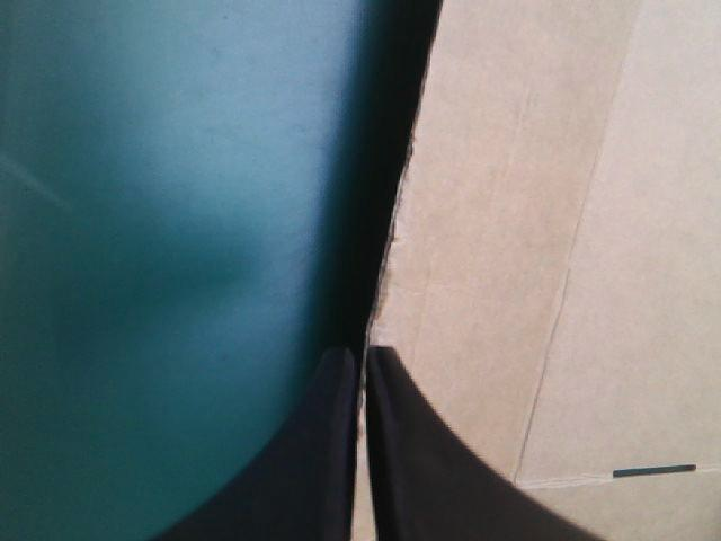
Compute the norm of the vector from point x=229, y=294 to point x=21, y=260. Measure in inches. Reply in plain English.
The distance separating point x=229, y=294 and point x=21, y=260 is roughly 2.1 inches.
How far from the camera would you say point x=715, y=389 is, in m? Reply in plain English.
In this image, the depth of point x=715, y=389 is roughly 0.278 metres.
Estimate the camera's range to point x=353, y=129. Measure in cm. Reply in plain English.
Point x=353, y=129 lies at roughly 17.3 centimetres from the camera.
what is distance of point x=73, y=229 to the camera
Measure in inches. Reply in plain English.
From the viewpoint of this photo, point x=73, y=229 is 5.8 inches away.
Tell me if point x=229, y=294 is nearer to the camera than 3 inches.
No
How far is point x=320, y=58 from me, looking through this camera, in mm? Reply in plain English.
From the lens, point x=320, y=58 is about 166 millimetres away.
